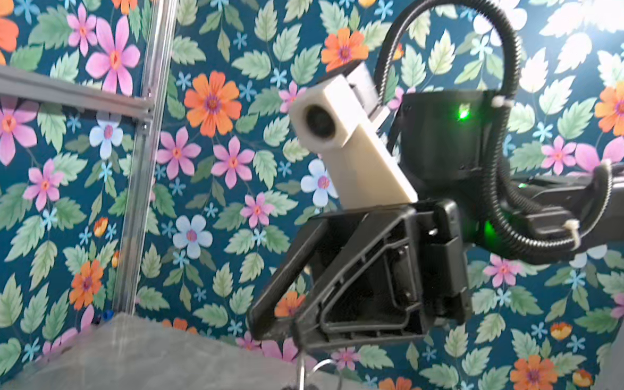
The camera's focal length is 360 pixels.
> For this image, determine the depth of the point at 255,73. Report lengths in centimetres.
71.3
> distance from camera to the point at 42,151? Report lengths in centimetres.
50.5
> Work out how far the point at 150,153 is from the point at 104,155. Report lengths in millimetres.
105
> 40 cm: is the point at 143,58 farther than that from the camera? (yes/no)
Yes
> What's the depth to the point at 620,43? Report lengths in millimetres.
647
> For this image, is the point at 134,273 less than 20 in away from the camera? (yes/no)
No
